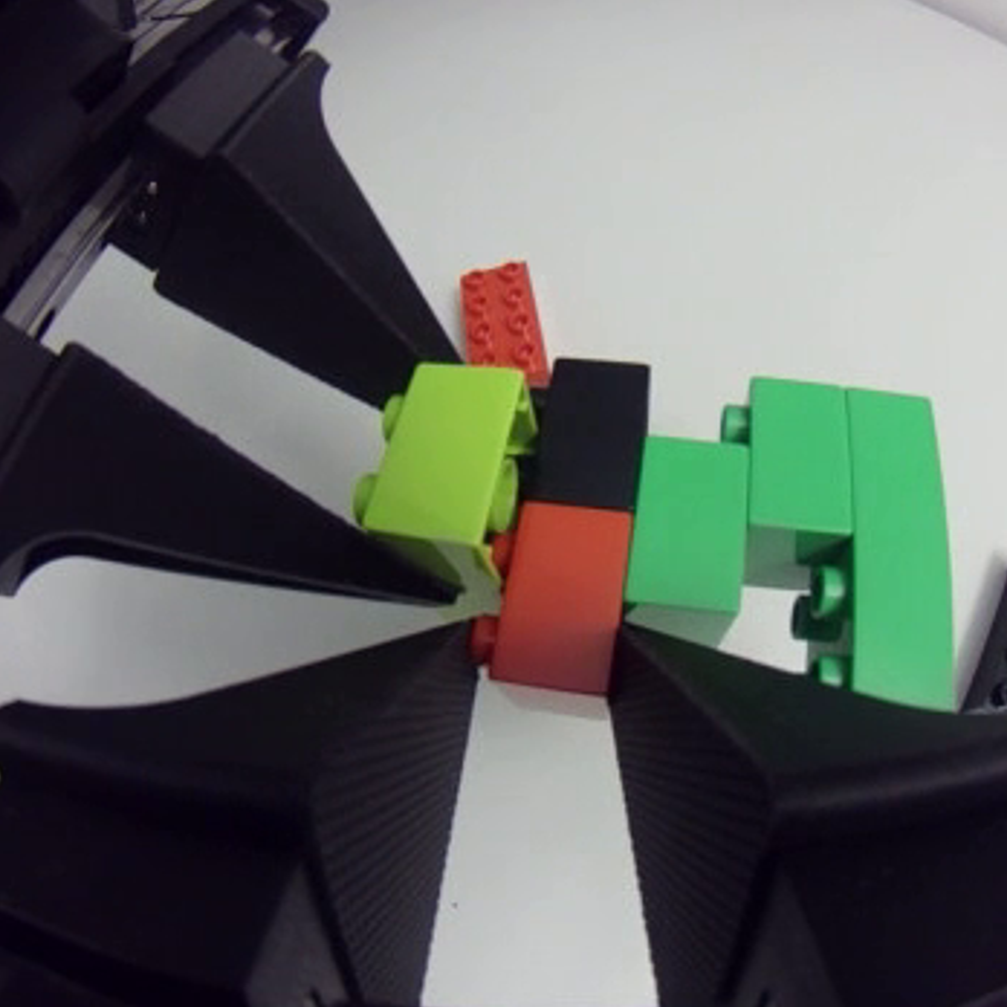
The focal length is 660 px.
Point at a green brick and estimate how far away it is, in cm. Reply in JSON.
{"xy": [695, 470], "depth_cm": 11.1}
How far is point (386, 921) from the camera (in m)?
0.05
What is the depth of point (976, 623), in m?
0.20
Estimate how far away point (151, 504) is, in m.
0.07
